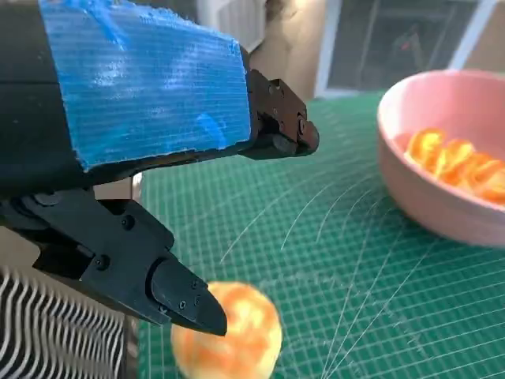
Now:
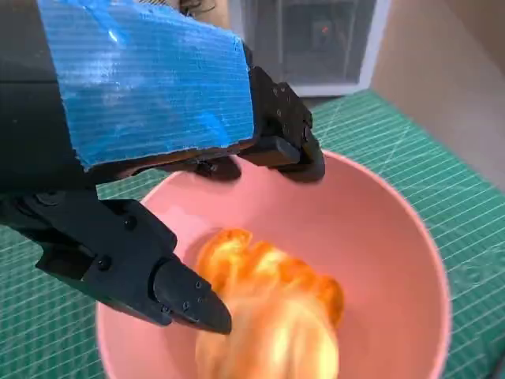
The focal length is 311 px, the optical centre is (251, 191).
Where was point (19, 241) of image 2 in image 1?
hidden
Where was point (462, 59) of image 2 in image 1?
out of view
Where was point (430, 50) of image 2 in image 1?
out of view
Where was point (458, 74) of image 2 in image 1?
out of view
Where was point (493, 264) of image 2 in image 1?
out of view
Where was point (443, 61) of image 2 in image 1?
out of view
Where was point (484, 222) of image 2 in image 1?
out of view
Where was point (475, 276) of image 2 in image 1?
out of view
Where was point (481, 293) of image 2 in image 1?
out of view
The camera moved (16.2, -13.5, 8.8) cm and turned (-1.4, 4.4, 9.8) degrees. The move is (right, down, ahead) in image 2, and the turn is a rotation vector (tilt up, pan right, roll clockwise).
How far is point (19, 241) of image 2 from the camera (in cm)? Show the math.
In image 1: hidden, so can't triangulate
Depth by eye ~ 32.4 cm
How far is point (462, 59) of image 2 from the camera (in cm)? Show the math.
In image 1: out of view, so can't triangulate
Depth by eye ~ 174.1 cm
